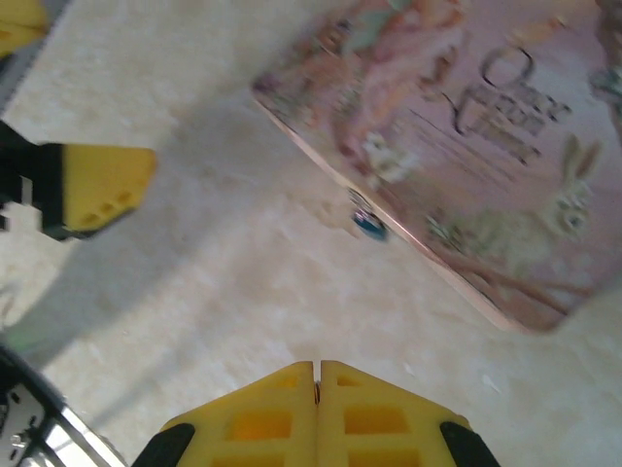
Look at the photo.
The camera sees the spot at x=430, y=306 at a depth of 280 mm.
The spot at x=19, y=358 appears at a camera distance of 400 mm.
The image puts the spot at x=324, y=66 at a depth of 259 mm.
Looking through the camera, the spot at x=205, y=421 is about 64 mm away.
The camera sees the spot at x=527, y=332 at a depth of 184 mm.
The image puts the spot at x=357, y=191 at a depth of 232 mm.
